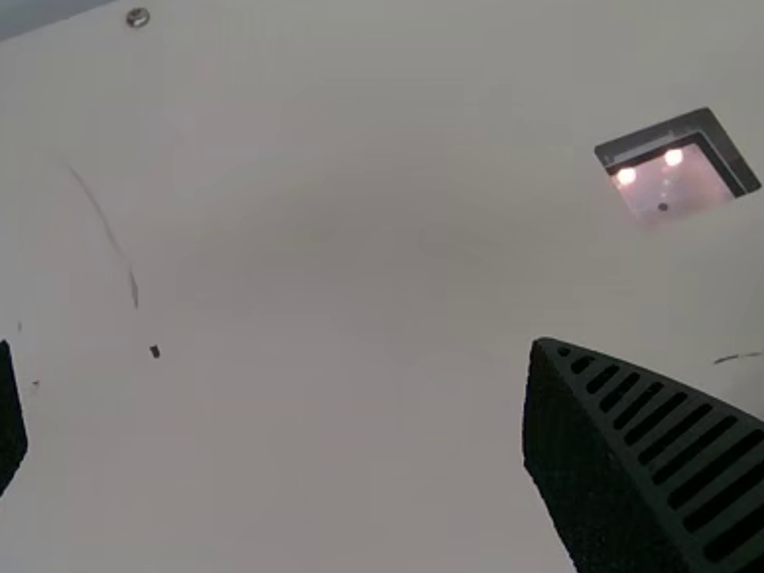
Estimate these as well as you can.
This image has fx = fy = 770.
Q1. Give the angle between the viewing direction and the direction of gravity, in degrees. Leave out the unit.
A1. 26

